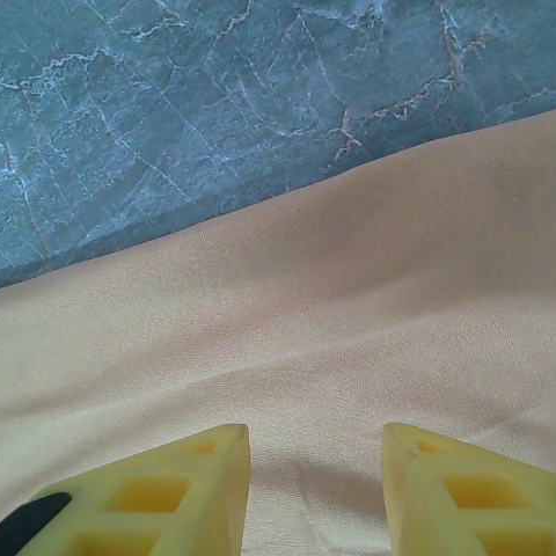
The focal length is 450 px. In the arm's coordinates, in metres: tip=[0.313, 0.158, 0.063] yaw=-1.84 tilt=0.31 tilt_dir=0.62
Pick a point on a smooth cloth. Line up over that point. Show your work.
Smooth cloth: at (402, 324)
Where the gripper would land: (353, 350)
Offset right in the picture ≈ 0.015 m
Offset up in the picture ≈ 0.009 m
Picture right, in the arm's axes = (cos(yaw), sin(yaw)) = (cos(-1.84), sin(-1.84)) = (-0.266, -0.964)
Picture up, in the arm's axes = (-sin(yaw), cos(yaw)) = (0.964, -0.266)
Move = offset right × picture right + offset up × picture up = 0.015 × (-0.266, -0.964) + 0.009 × (0.964, -0.266) = (0.005, -0.017) m
Target = tip + move = (0.313, 0.158) + (0.005, -0.017) = (0.318, 0.141) m
Length of the move = √(0.005² + (-0.017)²) = 0.018 m
Lined up before moving (within 0.02 m)? 0.018 < 0.02, so yes
